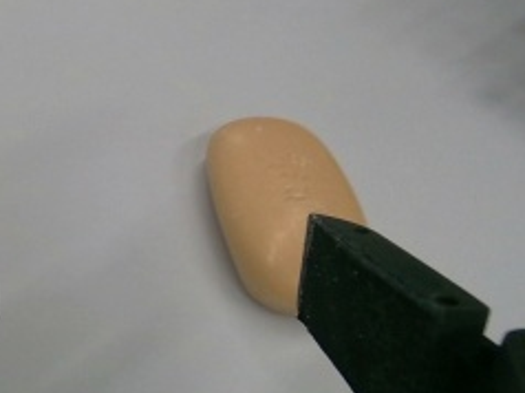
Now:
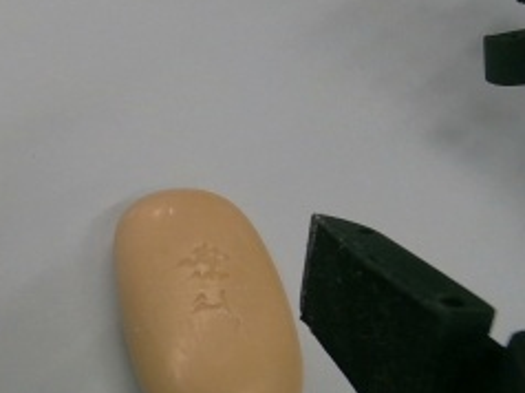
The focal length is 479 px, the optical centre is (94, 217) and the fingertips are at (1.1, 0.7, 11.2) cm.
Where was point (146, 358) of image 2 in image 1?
[243, 243]
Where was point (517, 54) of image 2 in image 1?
out of view
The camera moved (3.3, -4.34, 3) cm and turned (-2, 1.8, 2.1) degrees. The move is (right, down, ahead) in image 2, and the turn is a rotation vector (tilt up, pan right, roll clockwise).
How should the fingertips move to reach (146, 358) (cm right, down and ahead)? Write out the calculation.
Match in image 1: (243, 243)
Lens distortion: small
Corrected for the turn = (243, 243) rotated by (2, -1.8, -2.1) degrees = (227, 221)
Disparity in y = 221 - 358 = -137 px
Pixels from centre = 221 - 217 = 4 px
Depth = (focal length * move down - pixels from centre * move ahead) / disparity = (479 * (-4.34) - 4 * 3) / (-137) = (-2078.86 - 12) / (-137) = -2090.86 / (-137) = 15.3 cm
Right of the camera = (x - centre x) * depth / focal length = (146 - 94) * 15.3 / 479 = 1.7 cm
Down from the camera = (y - centre y) * depth / focal length = (358 - 217) * 15.3 / 479 = 4.5 cm
From the fingertips = (right, down, depth) - fingertips = (1.7, 4.5, 15.3) - (1.1, 0.7, 11.2) = (0.6, 3.8, 4.1) cm
Is that point where the fingertips would close? no
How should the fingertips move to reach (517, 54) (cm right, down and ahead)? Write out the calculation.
Match in image 1: out of view, so can't triangulate
Depth ≈ 20.4 cm
Right of the camera ≈ 18.2 cm
Down from the camera ≈ -7.0 cm
From the fingertips = (right, down, depth) - fingertips = (18.2, -7.0, 20.4) - (1.1, 0.7, 11.2) = (17.1, -7.7, 9.2) cm
Is that point where the fingertips would close? no
